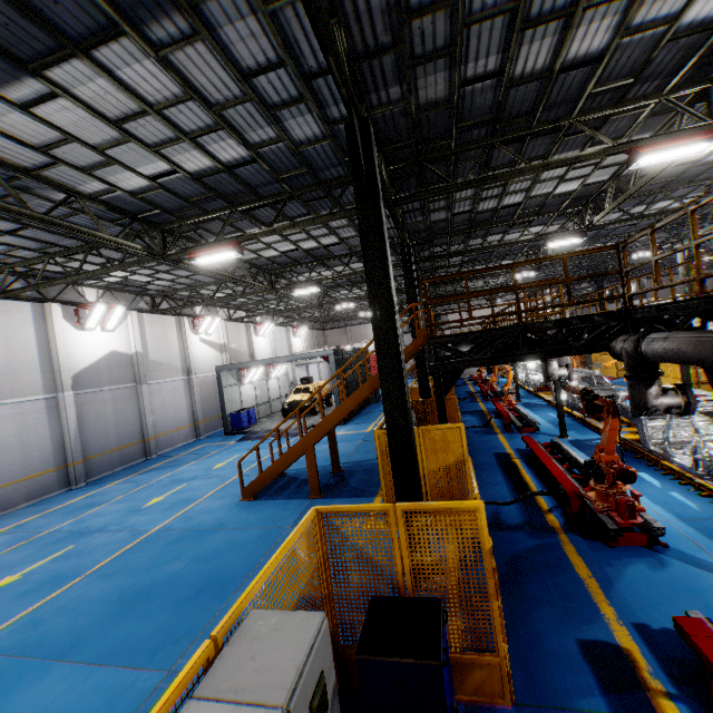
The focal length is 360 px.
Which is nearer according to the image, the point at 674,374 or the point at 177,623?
the point at 177,623

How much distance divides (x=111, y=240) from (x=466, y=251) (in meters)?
13.9

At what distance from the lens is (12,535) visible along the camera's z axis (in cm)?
1088

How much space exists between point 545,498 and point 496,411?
34.9 ft

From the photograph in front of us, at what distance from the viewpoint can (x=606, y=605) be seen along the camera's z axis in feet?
16.7

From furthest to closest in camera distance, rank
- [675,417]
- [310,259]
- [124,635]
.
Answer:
[310,259] > [675,417] > [124,635]

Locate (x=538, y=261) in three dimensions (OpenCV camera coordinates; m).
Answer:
(3.85, -2.01, 7.54)

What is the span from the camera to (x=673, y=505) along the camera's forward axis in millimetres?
7465

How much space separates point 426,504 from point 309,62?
7317 millimetres

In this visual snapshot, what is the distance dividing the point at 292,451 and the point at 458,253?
11.9 meters

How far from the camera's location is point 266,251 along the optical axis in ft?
52.6

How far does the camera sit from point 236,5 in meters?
5.07

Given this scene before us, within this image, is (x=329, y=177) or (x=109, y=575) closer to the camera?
(x=109, y=575)

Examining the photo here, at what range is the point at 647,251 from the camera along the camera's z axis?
69.7ft

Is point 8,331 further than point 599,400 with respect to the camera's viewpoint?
Yes

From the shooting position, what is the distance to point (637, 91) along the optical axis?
27.2ft

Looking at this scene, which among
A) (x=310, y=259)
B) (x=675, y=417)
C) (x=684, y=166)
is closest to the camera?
(x=675, y=417)

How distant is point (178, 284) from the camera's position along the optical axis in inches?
763

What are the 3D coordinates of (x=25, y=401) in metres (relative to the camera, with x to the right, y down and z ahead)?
(-13.02, 1.77, 14.00)

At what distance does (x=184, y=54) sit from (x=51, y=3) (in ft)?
5.34

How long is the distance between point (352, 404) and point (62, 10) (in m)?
8.98

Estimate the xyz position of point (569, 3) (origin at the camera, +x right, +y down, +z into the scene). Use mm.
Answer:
(3455, -5710, 5773)

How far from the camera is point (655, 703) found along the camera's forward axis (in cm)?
372
